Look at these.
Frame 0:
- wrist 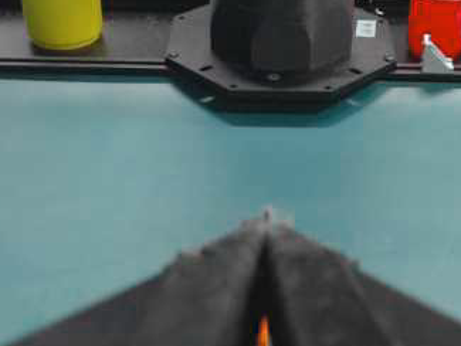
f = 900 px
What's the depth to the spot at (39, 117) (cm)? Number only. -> 73.0
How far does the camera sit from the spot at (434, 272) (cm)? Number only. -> 54.9
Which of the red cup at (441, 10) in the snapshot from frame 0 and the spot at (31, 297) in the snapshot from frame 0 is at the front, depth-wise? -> spot at (31, 297) in the snapshot from frame 0
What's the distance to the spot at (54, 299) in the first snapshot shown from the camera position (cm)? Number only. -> 52.9
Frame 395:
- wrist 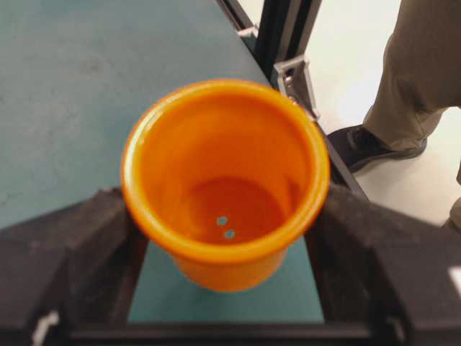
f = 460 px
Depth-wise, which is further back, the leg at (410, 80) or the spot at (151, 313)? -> leg at (410, 80)
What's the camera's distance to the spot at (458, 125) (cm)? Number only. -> 121.3
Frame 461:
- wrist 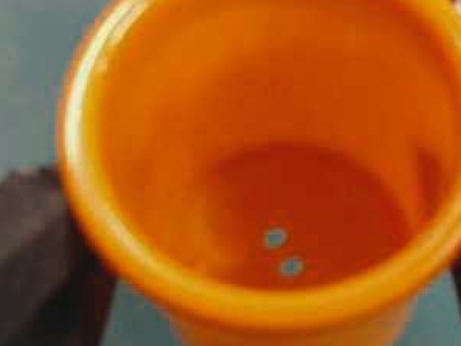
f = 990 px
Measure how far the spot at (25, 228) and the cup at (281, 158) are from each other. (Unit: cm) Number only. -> 7.0
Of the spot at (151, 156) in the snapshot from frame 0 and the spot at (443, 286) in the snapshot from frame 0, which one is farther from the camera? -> spot at (151, 156) in the snapshot from frame 0
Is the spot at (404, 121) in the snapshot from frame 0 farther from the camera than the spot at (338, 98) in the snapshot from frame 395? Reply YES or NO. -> NO
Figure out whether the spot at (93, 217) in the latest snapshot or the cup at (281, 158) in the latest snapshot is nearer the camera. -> spot at (93, 217) in the latest snapshot
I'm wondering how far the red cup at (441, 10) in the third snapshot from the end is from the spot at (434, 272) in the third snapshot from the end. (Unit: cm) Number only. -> 31.0
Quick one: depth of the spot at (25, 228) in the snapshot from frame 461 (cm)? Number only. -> 10.6
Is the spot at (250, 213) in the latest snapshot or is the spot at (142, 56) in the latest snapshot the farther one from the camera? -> spot at (250, 213) in the latest snapshot
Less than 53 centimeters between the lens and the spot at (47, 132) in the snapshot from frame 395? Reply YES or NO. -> YES
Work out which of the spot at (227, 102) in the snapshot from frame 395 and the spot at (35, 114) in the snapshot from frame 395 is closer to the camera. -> spot at (227, 102) in the snapshot from frame 395
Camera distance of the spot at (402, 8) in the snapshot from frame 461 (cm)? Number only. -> 13.8
